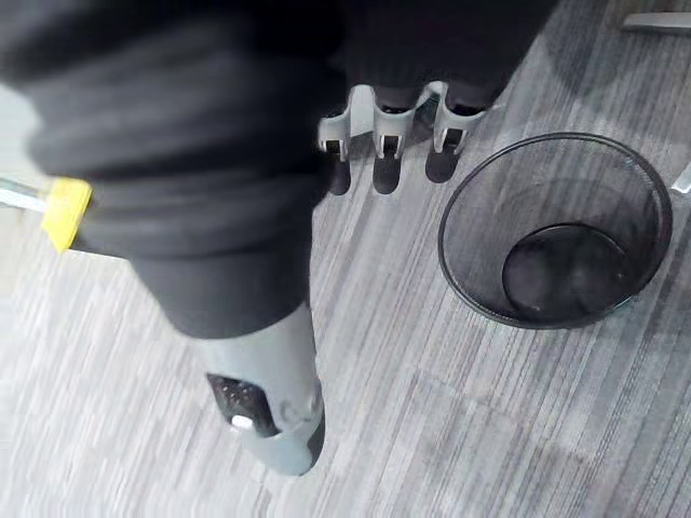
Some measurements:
### what depth is the surface at (591, 124) at
Roughly is fine.
~559 mm.

### Where in the image do you see the bin, and how far from the camera (in mm)?
(557, 232), 520 mm

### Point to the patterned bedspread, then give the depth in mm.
No patterned bedspread in view.

### how far away is the surface at (368, 468) from the surface at (92, 297)
Roughly is fine.
~1349 mm.

